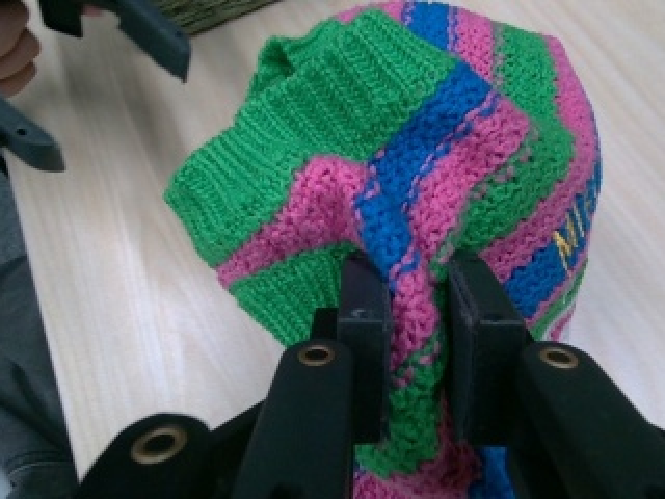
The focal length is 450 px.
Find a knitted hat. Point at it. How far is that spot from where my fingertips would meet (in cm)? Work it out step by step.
Where the fingertips would meet: at (400, 275), depth ≈ 11.2 cm
Knitted hat: at (406, 148), depth ≈ 10.3 cm
Forward = object depth - fingertip depth = 10.3 - 11.2 = -0.9 cm
Right of the fingertips ≈ 0.1 cm
Down from the fingertips ≈ -2.9 cm
Straight-line distance = √(forward² + right² + down²) = √((-0.9)² + 0.1² + (-2.9)²) = 3.0 cm
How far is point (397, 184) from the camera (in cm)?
9.9
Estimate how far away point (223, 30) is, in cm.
31.8
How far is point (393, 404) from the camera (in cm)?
8.6
